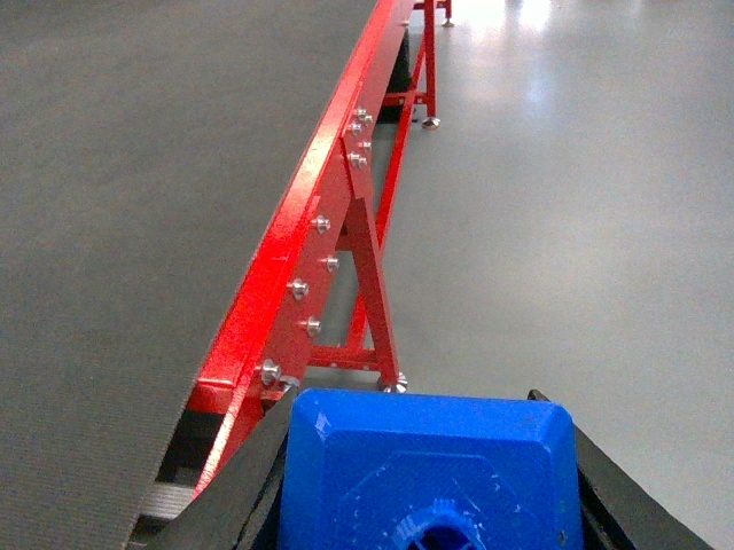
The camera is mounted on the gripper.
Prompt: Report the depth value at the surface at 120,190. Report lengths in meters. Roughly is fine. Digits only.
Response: 0.50

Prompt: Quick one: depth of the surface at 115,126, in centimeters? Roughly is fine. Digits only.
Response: 62

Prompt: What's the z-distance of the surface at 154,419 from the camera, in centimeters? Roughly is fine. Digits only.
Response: 30

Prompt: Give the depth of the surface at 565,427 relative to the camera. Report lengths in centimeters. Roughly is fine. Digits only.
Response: 7

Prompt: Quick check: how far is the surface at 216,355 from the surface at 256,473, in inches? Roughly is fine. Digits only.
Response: 11

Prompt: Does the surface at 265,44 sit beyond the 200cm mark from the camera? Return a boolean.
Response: false

